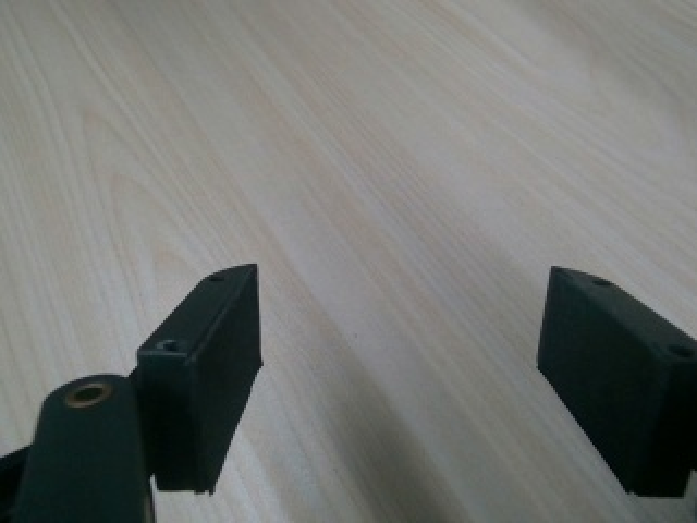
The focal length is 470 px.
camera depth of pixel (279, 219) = 6.6 inches
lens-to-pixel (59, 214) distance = 7.1 inches
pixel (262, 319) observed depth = 6.0 inches
